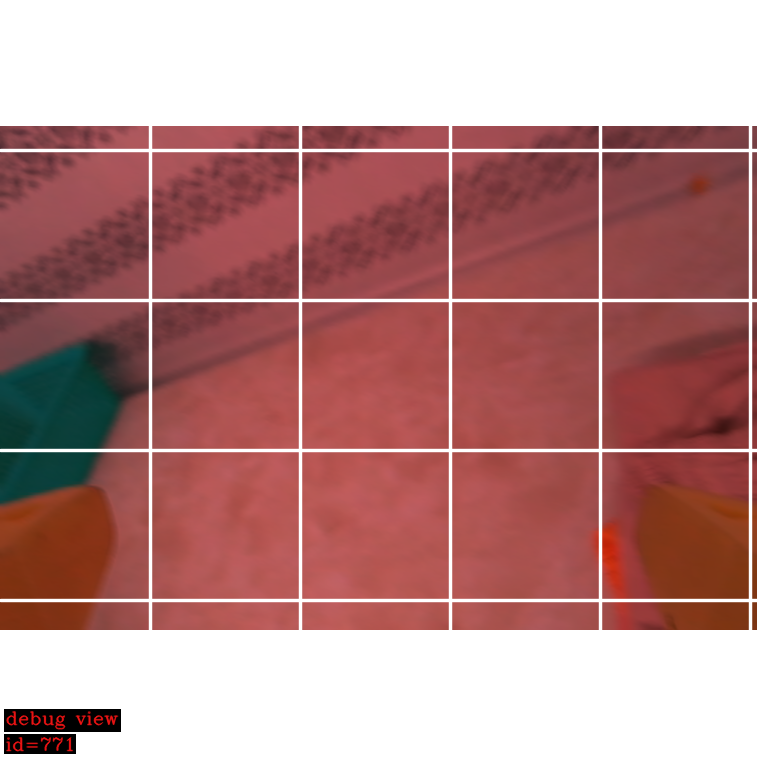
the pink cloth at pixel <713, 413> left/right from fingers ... Right: 0.205 metres.
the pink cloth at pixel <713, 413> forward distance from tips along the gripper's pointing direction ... 0.190 metres.
